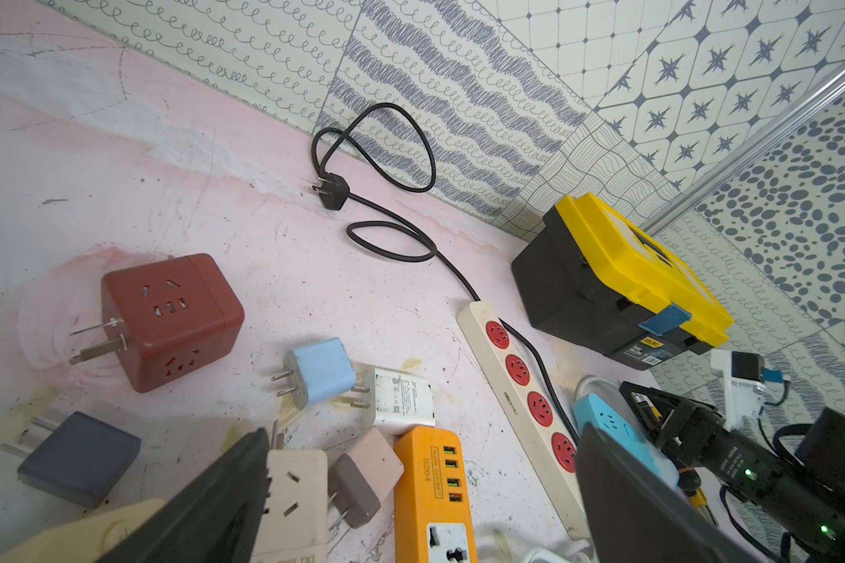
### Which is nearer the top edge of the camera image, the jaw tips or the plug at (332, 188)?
The plug at (332, 188).

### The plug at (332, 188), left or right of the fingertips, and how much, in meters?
Left: 0.113 m.

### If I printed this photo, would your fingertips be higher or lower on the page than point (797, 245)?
Lower.

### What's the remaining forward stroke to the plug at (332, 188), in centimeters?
About 33.5 cm.

